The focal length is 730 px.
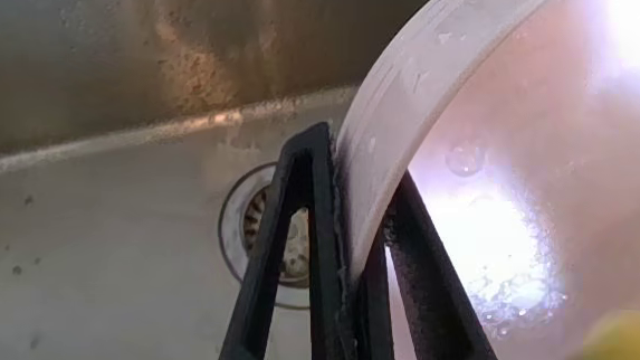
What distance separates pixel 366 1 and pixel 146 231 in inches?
9.22

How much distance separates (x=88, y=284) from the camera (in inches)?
20.05

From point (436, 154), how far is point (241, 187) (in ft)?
1.35

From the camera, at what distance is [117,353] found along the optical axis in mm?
492

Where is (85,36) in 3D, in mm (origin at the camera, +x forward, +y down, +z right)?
(455, -92, -151)

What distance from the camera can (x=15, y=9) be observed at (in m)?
0.41

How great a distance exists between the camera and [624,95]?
0.17 m

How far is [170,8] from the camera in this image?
46.3 centimetres

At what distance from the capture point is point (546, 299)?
7.38 inches

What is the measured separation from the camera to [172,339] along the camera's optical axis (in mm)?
504

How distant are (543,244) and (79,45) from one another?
36.1cm

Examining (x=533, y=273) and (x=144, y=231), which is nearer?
(x=533, y=273)

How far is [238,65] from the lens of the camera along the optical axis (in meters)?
0.54

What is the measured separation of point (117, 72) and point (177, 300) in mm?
167

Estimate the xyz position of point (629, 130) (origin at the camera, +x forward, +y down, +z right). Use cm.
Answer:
(17.7, -1.2, 7.2)

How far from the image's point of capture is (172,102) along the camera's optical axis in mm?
552

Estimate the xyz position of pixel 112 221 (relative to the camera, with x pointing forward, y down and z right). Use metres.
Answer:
(0.532, 0.031, -0.156)

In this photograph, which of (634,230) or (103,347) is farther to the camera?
(103,347)

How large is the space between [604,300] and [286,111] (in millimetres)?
433

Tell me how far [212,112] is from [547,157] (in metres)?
0.43

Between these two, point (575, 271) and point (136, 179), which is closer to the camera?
point (575, 271)
